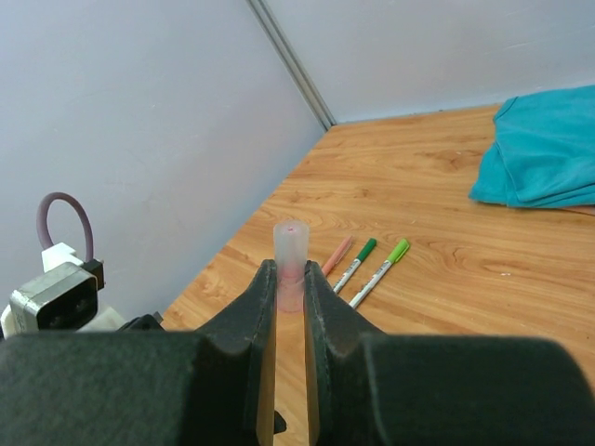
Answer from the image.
please estimate depth for the spot at x=336, y=46
Give it in centimeters. A rough figure will do. Tell me briefly. -> Roughly 81 centimeters.
Which would the camera see as farther away: the spot at x=250, y=54 or the spot at x=382, y=234? Tell me briefly. -> That's the spot at x=250, y=54.
Camera distance of the spot at x=412, y=255 in centimeters? A rough figure will do. Tell me briefly. -> 50 centimeters.
Camera-to-spot at x=160, y=234 range in centimeters? A rough figure will do. Tell me briefly. -> It's about 80 centimeters away.
Say the depth of the spot at x=123, y=187. Give it in centimeters. A rough figure will do. Tell me briefly. -> It's roughly 74 centimeters from the lens.
Depth of the spot at x=361, y=144 from the viewer in centimeters? A rough figure will do. Tell me briefly. -> 82 centimeters, roughly.
